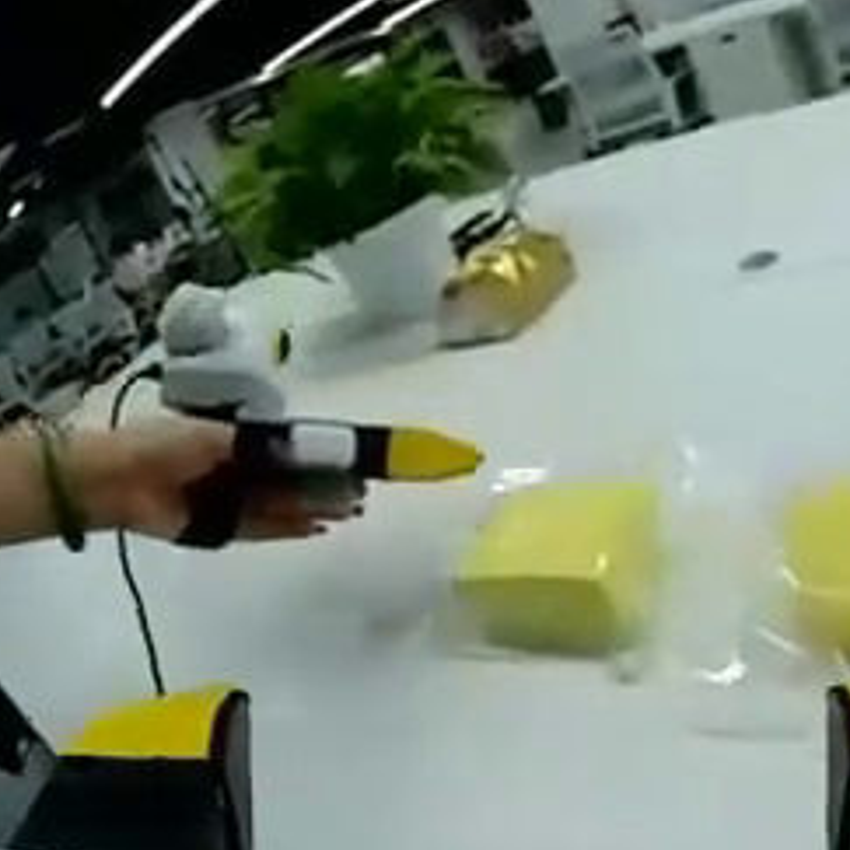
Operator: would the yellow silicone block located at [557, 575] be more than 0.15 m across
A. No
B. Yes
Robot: A
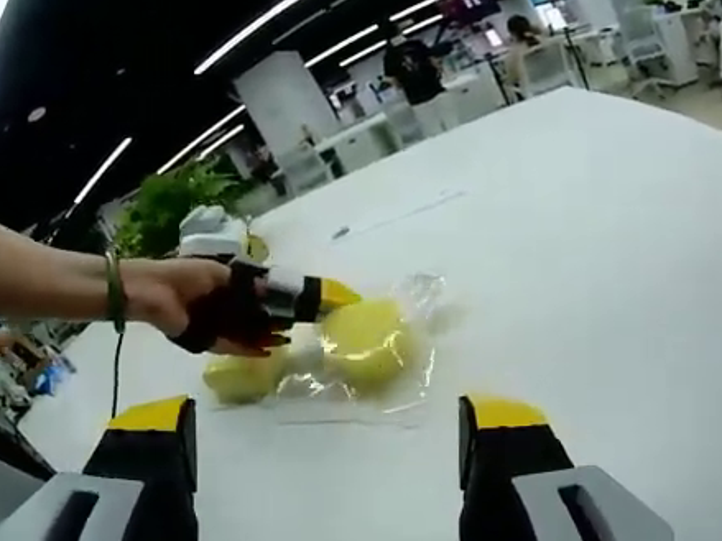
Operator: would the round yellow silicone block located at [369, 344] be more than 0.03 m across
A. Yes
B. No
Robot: A
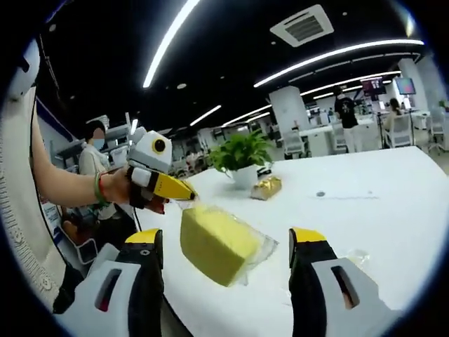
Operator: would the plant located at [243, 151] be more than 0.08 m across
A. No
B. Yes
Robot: B
